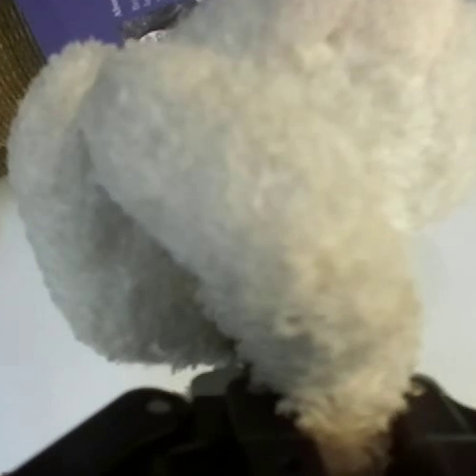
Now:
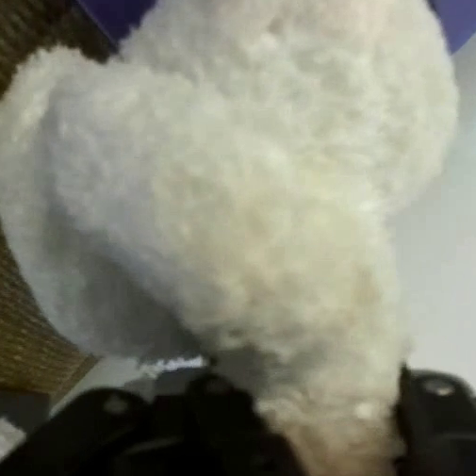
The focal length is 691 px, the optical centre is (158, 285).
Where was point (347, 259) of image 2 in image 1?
moved
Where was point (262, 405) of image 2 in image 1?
moved
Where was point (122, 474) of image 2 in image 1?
on the gripper
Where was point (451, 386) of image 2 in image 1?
on the gripper
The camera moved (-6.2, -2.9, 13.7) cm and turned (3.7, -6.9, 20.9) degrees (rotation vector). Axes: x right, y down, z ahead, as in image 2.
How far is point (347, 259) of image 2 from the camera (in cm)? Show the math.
In image 1: it moved, so can't triangulate
Depth by eye ≈ 12.7 cm
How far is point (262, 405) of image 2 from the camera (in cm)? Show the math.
In image 1: it moved, so can't triangulate
Depth by eye ≈ 12.8 cm
